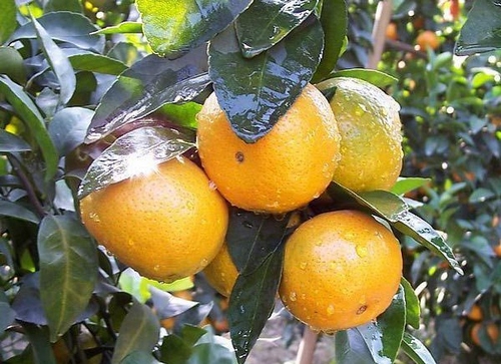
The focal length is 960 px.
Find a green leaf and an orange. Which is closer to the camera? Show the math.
Green leaf: pixel (65, 271), depth ≈ 57.0 cm
Orange: pixel (159, 220), depth ≈ 48.7 cm
Compare the depths: 48.7 < 57.0
Answer: orange
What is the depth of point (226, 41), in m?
0.486
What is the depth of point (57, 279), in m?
0.566
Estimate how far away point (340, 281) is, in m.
0.491
